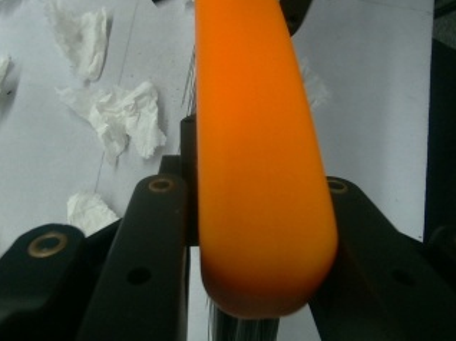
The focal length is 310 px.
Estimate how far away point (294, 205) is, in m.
0.069
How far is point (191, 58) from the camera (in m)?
0.202
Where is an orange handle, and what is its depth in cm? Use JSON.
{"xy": [267, 225], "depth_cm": 6.7}
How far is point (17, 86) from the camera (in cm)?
19.5
